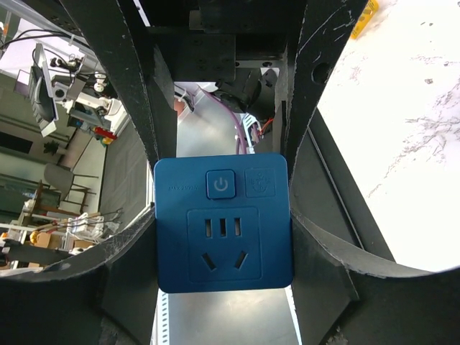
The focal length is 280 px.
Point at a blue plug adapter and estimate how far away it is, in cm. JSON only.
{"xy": [223, 213], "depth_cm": 12.1}
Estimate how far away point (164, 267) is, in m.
0.121
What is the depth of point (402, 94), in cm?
37.5
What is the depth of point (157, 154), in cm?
14.2
